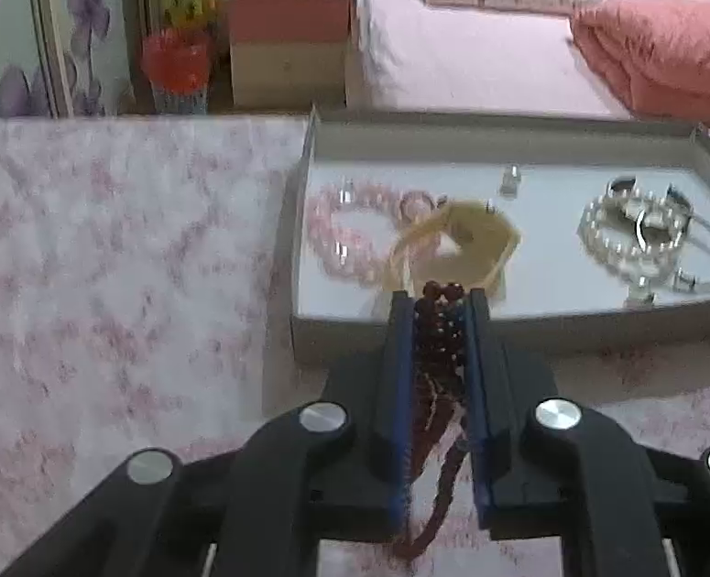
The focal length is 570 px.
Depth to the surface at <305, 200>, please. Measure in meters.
0.345 m
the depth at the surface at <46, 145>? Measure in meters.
0.410 m
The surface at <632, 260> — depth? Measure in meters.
0.322 m
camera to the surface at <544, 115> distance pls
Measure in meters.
0.395 m
